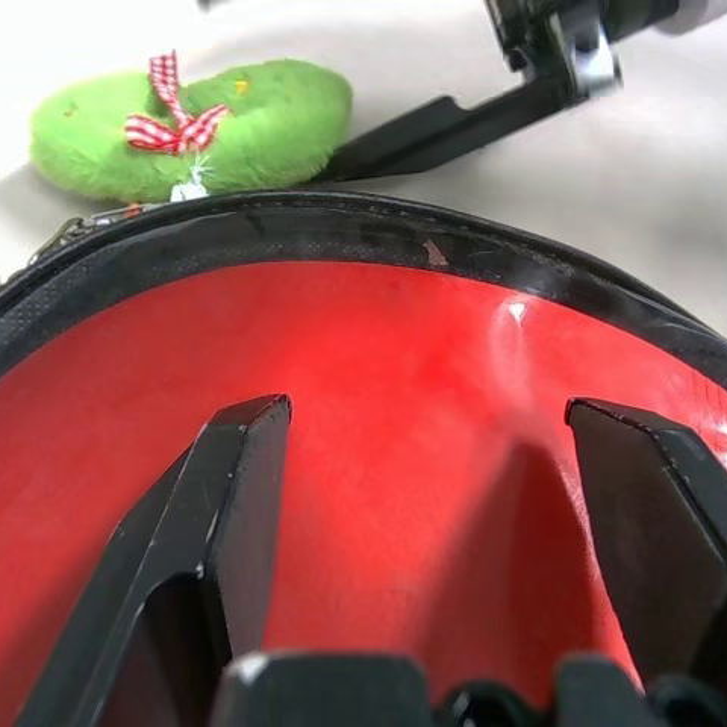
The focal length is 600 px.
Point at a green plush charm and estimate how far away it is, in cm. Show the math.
Location: (127, 137)
Opposite edges: (32, 143), (350, 106)
Apparent size = √((350 − 32)² + (143 − 106)²) = 320 px
Real size ≈ 9.2 cm
Depth = focal length × real size ÷ apparent size = 600 × 9.2 ÷ 320 = 17.2 cm
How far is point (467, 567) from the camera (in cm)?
9.8
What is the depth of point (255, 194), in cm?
14.0
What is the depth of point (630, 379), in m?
0.12
